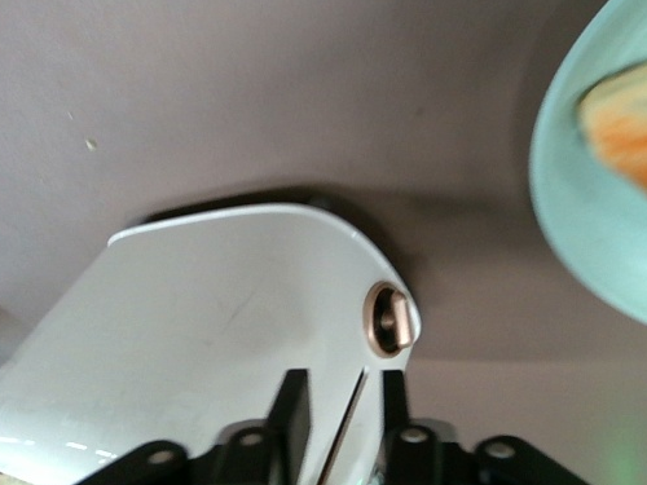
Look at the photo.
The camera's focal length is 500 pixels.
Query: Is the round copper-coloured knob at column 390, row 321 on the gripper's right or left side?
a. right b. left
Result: a.
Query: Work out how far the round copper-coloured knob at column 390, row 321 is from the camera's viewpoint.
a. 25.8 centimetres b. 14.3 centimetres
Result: a.
